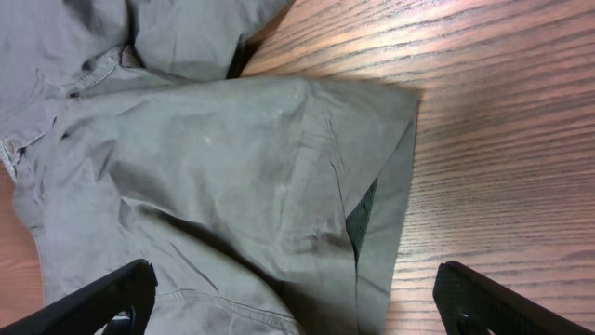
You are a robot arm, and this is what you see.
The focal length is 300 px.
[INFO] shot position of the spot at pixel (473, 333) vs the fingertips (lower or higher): lower
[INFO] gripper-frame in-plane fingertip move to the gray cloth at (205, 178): left by 0.077 m; down by 0.046 m
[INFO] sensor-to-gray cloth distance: 0.259 m
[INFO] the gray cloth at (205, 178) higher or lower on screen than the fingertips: higher
